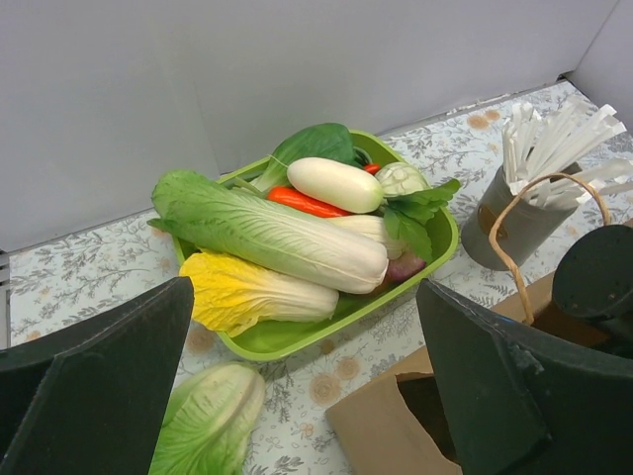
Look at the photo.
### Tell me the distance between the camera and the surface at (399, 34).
Approximately 58.8 cm

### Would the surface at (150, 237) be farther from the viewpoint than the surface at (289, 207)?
Yes

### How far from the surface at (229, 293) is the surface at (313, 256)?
Approximately 10.4 cm

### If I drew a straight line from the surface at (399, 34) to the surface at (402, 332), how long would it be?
Approximately 44.6 cm

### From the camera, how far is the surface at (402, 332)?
Approximately 53.7 cm

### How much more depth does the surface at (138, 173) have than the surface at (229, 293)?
Approximately 15.8 cm

